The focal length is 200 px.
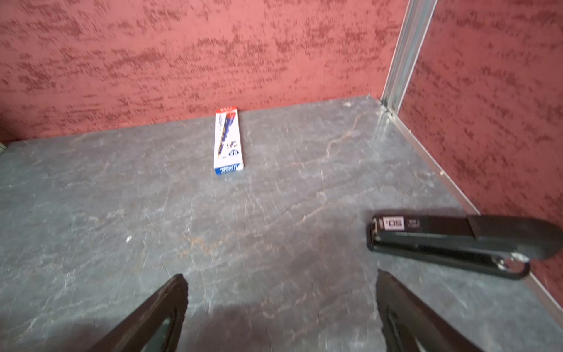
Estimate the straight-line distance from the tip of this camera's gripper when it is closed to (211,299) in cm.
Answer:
15.8

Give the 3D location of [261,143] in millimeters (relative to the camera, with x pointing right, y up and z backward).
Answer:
(-32, 53, -381)

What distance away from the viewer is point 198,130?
0.428m

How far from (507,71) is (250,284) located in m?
0.400

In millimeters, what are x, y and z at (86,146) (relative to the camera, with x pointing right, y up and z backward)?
(-416, 53, -426)

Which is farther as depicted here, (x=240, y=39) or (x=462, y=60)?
(x=240, y=39)

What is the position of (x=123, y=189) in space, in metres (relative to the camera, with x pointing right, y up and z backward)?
(-0.260, -0.027, -0.332)

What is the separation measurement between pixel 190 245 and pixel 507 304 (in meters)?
0.340

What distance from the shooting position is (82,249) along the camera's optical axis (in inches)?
10.43

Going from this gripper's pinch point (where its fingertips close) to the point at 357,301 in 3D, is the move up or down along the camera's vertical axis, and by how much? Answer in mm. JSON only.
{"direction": "down", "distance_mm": 71}

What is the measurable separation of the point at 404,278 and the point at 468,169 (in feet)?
0.747

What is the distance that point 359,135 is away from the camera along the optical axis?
0.370 meters

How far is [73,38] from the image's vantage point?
0.368m

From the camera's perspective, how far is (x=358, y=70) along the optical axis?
0.442 meters

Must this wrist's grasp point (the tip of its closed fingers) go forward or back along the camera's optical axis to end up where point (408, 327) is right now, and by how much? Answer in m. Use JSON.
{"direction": "back", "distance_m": 0.023}

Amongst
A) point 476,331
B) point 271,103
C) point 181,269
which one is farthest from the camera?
point 271,103

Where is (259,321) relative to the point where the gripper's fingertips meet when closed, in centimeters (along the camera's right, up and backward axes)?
(-1.8, -8.8, -10.1)

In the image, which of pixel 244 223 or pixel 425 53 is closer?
pixel 244 223

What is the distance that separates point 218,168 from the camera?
0.327 metres

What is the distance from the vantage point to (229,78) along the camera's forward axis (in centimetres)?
43.7

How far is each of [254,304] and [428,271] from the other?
189 millimetres

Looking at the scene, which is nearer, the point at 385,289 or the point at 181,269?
the point at 385,289

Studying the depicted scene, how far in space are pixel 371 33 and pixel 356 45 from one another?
31mm

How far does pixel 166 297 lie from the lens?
80mm

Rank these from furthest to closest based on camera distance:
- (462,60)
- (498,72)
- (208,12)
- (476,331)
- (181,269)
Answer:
1. (208,12)
2. (462,60)
3. (498,72)
4. (181,269)
5. (476,331)

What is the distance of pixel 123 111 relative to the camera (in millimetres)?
473

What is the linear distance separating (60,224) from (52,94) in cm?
32.2
